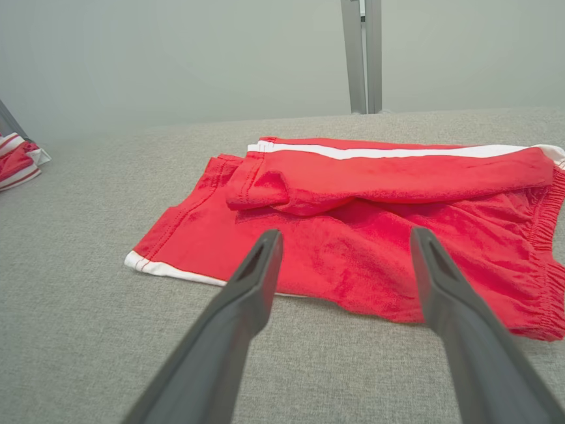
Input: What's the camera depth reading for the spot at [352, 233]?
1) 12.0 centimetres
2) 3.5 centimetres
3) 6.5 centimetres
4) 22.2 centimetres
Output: 4
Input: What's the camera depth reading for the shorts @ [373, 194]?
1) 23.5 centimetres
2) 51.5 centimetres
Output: 1
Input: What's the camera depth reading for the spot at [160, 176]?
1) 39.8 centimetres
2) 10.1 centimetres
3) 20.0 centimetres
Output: 1
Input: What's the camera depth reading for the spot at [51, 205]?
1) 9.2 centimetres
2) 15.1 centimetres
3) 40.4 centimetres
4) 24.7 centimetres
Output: 3
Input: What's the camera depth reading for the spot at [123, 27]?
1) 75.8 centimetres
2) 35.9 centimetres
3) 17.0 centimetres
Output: 1
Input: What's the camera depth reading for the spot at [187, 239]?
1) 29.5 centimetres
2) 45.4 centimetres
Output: 1
